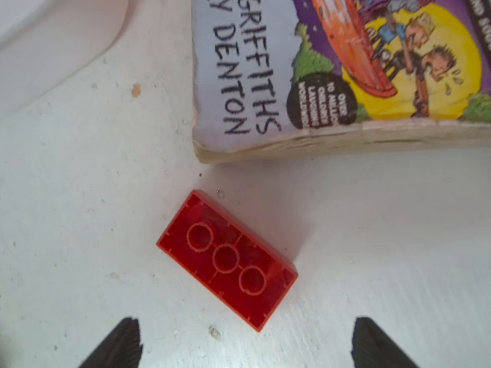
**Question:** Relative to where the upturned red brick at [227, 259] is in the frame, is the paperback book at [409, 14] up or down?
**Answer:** up

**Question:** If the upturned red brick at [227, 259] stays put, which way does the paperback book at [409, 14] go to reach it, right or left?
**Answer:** left

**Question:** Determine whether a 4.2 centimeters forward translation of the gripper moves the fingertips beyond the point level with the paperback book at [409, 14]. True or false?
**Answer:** false

